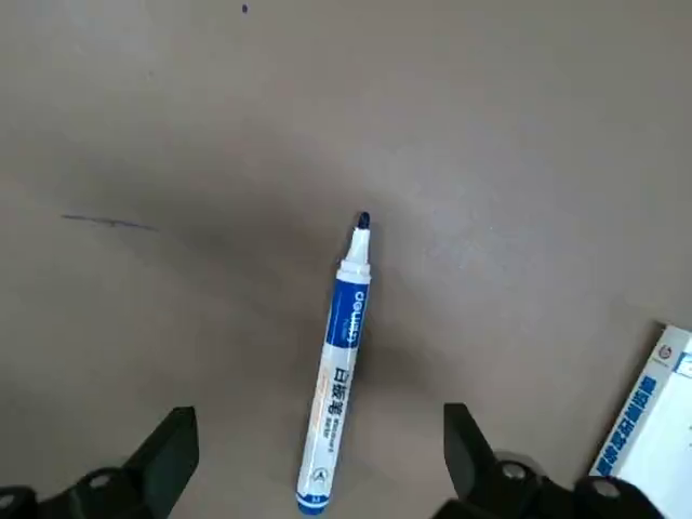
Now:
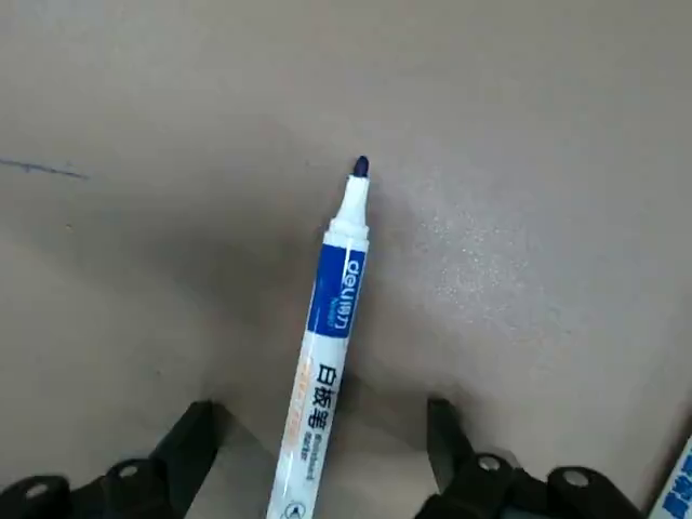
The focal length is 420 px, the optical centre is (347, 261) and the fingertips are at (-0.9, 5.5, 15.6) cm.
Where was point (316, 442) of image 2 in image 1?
[335, 425]
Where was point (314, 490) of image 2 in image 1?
[334, 458]
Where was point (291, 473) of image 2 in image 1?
[316, 447]
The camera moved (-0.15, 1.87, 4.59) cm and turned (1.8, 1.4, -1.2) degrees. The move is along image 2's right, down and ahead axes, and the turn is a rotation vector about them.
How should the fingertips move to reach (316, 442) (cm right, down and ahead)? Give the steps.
Same point in image 1: (335, 425)
Lens distortion: small
With the camera's turn undone = (335, 425) rotated by (-1.8, -1.4, 1.2) degrees = (321, 440)
Parallax in x = 321 - 316 = 5 px, too small to triangulate
Depth ≈ 13.6 cm
Right of the camera = (x - centre x) · depth / focal length = (316 - 347) · 13.6 / 420 = -1.0 cm
Down from the camera = (y - centre y) · depth / focal length = (442 - 261) · 13.6 / 420 = 5.9 cm
Offset = (right, down, depth) - fingertips = (-1.0, 5.9, 13.6) - (-0.9, 5.5, 15.6) = (-0.1, 0.4, -2.0) cm
Would the fingertips close on that exact spot? yes
